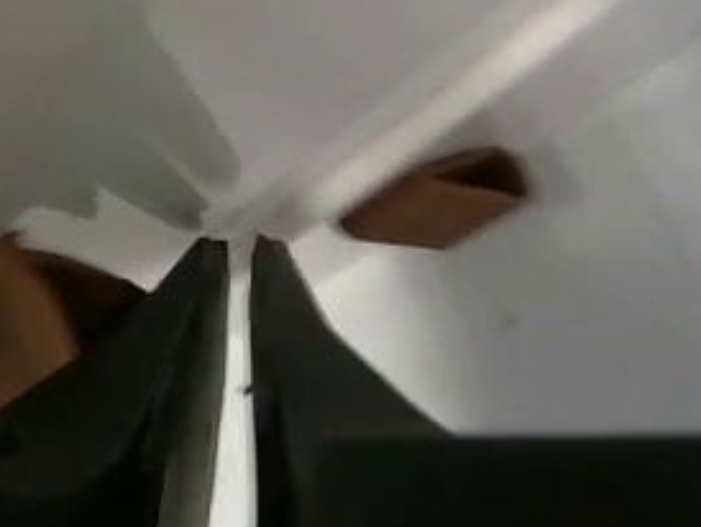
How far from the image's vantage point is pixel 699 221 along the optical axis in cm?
19.6

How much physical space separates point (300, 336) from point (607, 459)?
0.234 ft

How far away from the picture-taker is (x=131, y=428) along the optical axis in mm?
82

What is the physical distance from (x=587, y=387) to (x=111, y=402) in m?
0.15

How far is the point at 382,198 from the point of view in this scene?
19.0 cm

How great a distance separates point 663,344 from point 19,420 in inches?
6.00

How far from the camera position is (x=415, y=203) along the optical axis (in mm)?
196

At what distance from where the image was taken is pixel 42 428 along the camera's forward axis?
8.1 centimetres

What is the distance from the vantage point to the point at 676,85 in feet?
0.63

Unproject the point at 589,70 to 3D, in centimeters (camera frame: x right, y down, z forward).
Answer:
(4.4, -3.6, 18.7)

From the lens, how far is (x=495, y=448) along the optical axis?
0.04m

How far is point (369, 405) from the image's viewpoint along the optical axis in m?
0.09

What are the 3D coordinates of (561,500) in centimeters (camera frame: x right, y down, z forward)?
(0.7, 0.8, 3.5)

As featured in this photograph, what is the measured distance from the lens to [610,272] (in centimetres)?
20.8

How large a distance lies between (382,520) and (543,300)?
18.8 centimetres

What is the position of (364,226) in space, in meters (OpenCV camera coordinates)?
(0.003, -0.008, 0.199)

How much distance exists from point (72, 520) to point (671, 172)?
0.559 feet
